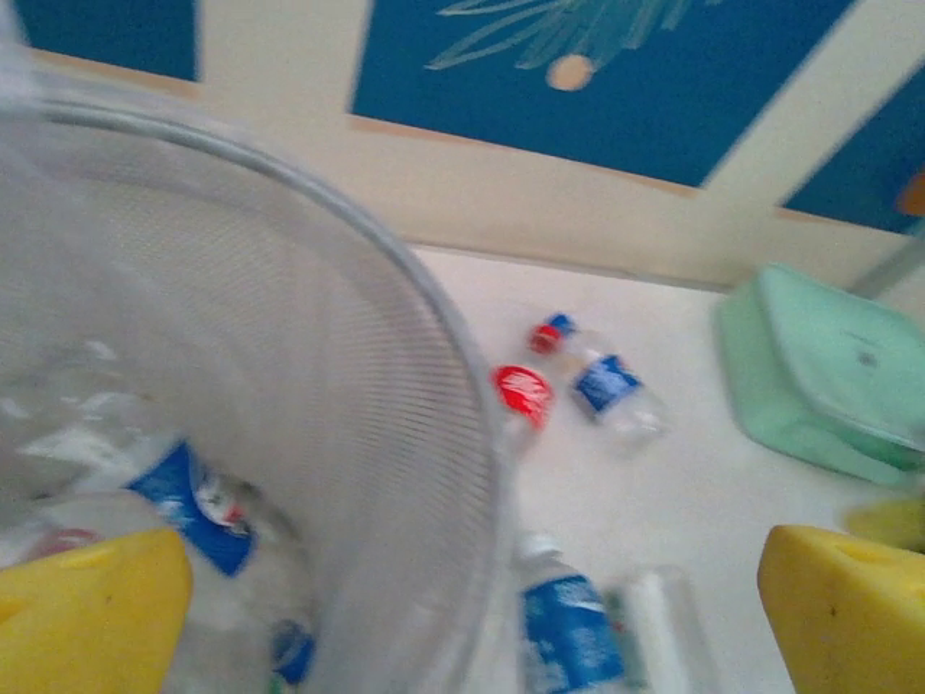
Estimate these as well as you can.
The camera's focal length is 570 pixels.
<question>What is the Euclidean distance from the gripper fingertips to the blue label at pixel 570,644?</question>
<answer>334 mm</answer>
